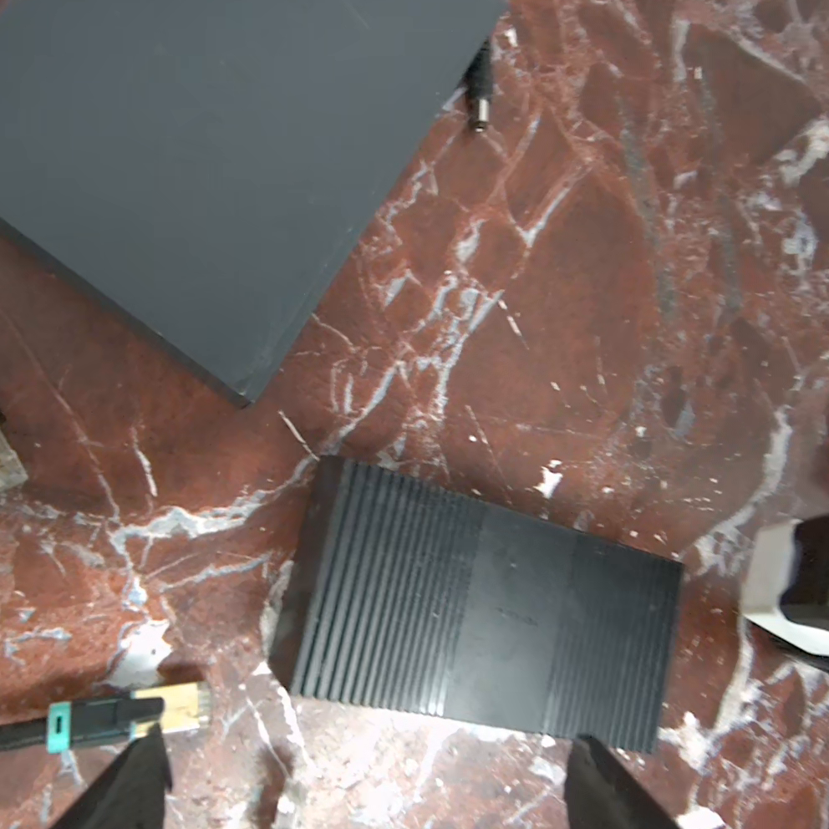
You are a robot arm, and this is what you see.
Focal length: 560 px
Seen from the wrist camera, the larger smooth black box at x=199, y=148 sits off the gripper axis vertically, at 3.4 in up.
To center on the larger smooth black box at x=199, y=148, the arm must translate left.
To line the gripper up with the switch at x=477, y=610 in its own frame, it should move 1.5 in right and 1.4 in down.
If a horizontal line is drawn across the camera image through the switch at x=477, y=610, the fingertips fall below it.
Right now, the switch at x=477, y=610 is 3.7 in from the gripper tips.
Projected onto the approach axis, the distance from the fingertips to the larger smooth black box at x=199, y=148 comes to 4.5 in.
